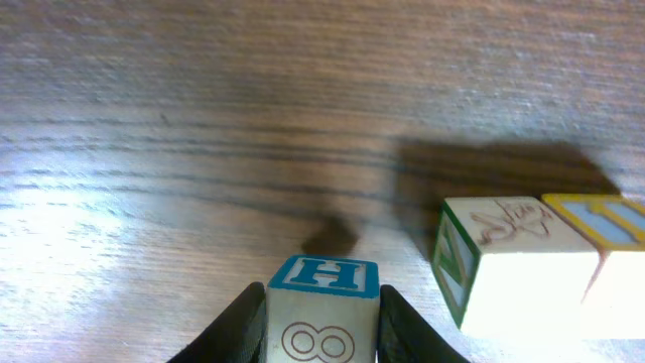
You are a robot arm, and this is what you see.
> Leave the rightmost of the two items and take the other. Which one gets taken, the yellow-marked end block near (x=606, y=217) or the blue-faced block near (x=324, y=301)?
The blue-faced block
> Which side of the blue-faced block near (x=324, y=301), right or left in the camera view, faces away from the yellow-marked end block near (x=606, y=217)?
Left
